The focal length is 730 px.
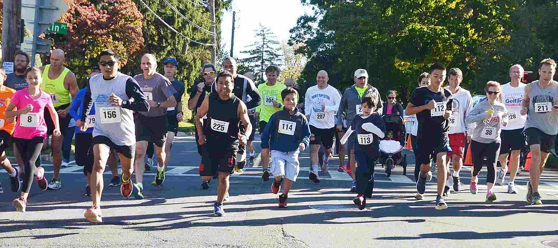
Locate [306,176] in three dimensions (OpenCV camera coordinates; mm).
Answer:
(519, 990, 13805)

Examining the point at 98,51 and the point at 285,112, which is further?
the point at 98,51

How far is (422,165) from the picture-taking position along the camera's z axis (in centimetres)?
983

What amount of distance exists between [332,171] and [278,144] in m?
5.73

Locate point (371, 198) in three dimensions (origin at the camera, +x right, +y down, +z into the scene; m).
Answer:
(1.31, 1.06, 10.33)

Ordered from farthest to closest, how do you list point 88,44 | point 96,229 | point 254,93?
1. point 88,44
2. point 254,93
3. point 96,229

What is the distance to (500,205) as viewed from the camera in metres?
9.88

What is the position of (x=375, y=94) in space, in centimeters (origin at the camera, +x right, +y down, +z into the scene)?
(139, -43, 1052)

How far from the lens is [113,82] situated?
8125 millimetres

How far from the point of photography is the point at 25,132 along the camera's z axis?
8977 mm

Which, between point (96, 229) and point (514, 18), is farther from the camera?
point (514, 18)

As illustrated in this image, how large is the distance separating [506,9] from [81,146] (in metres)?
30.1

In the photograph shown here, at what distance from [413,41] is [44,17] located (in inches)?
1011

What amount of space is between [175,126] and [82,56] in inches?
1058

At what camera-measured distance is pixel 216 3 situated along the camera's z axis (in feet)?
187

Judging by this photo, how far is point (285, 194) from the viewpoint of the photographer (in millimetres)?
9195

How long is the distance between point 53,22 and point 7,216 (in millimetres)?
8309

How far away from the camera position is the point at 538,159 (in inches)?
390

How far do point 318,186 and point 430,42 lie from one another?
2721cm

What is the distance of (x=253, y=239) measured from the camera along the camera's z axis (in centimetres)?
689

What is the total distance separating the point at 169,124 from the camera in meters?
12.5

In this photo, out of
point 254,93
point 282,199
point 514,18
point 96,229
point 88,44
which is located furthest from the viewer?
point 88,44

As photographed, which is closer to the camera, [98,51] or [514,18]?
[514,18]
